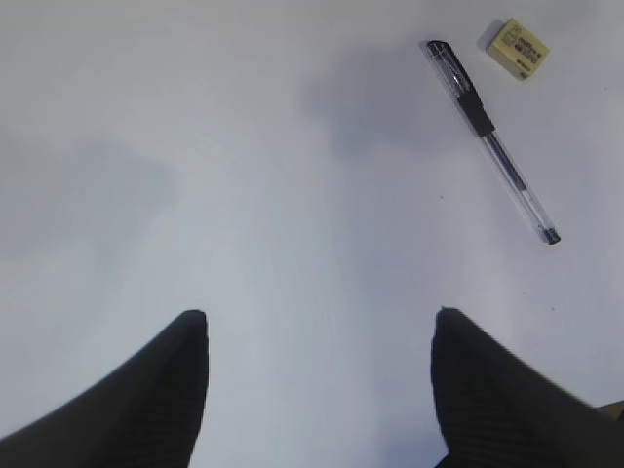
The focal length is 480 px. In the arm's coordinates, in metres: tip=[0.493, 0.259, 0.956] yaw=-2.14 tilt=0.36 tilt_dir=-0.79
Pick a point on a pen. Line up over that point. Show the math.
Pen: at (453, 75)
Where the gripper would land: (292, 263)
Gap right in the picture ≈ 0.099 m
Gap up in the picture ≈ 0.119 m
Picture right, in the arm's axes = (cos(yaw), sin(yaw)) = (cos(-2.14), sin(-2.14)) = (-0.539, -0.842)
Picture up, in the arm's axes = (-sin(yaw), cos(yaw)) = (0.842, -0.539)
Move = gap right · picture right + gap up · picture up = 0.099 · (-0.539, -0.842) + 0.119 · (0.842, -0.539) = (0.047, -0.147) m
New position = tip + move = (0.493, 0.259) + (0.047, -0.147) = (0.540, 0.112) m
Distance to move = √(0.047² + (-0.147)²) = 0.154 m
Already lined up (within 0.02 m)? 0.154 ≥ 0.02, so no
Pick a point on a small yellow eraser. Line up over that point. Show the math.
Small yellow eraser: at (517, 49)
Where the gripper would land: (292, 263)
Gap right in the picture ≈ 0.138 m
Gap up in the picture ≈ 0.136 m
Picture right, in the arm's axes = (cos(yaw), sin(yaw)) = (cos(-2.14), sin(-2.14)) = (-0.539, -0.842)
Picture up, in the arm's axes = (-sin(yaw), cos(yaw)) = (0.842, -0.539)
Move = gap right · picture right + gap up · picture up = 0.138 · (-0.539, -0.842) + 0.136 · (0.842, -0.539) = (0.040, -0.190) m
New position = tip + move = (0.493, 0.259) + (0.040, -0.190) = (0.533, 0.069) m
Distance to move = √(0.040² + (-0.190)²) = 0.194 m
Already lined up (within 0.02 m)? 0.194 ≥ 0.02, so no
